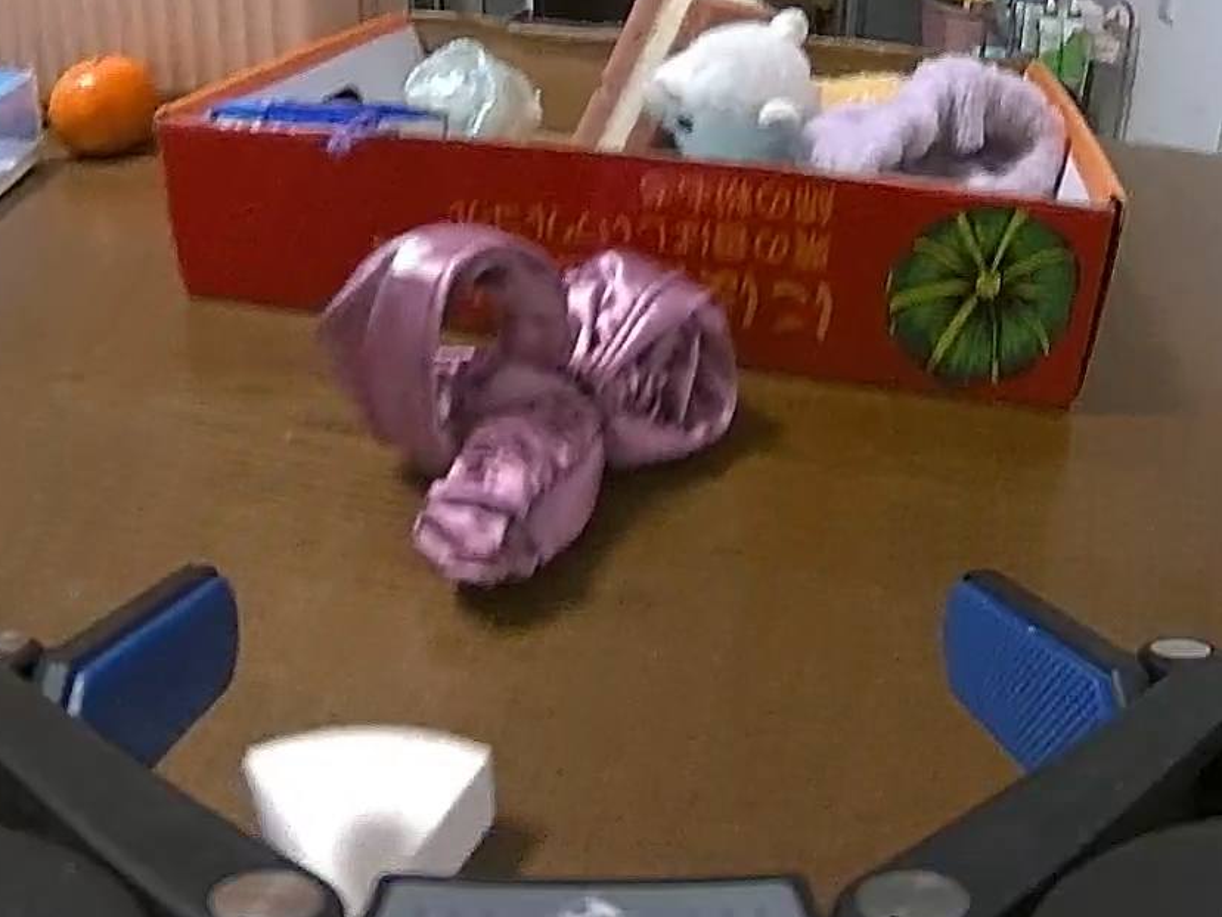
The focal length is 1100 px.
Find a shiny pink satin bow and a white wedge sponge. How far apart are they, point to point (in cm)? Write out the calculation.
Shiny pink satin bow: at (611, 363), depth ~ 27.8 cm
White wedge sponge: at (350, 804), depth ~ 16.2 cm
Gap across the image ~ 8.0 cm
Depth gap = 27.8 - 16.2 = 11.6 cm
Distance = sqrt(gap across the image**2 + depth gap**2) = sqrt(8.0**2 + 11.6**2) = 14.1 cm
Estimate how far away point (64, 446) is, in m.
0.300
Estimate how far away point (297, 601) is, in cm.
24.4
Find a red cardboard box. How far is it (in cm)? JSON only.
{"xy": [890, 284], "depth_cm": 32.2}
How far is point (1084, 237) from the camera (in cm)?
30.0
